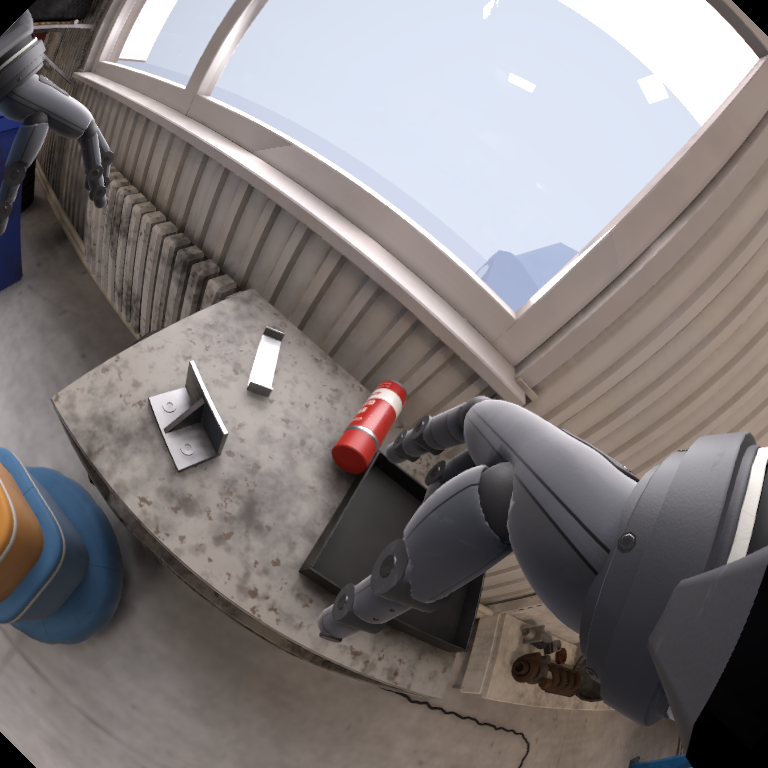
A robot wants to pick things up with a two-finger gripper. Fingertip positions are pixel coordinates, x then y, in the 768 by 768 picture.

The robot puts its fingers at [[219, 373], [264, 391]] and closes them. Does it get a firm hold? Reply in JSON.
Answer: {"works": false, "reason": "finger_hits_object"}

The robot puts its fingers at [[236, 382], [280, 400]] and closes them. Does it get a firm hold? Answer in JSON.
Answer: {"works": true}

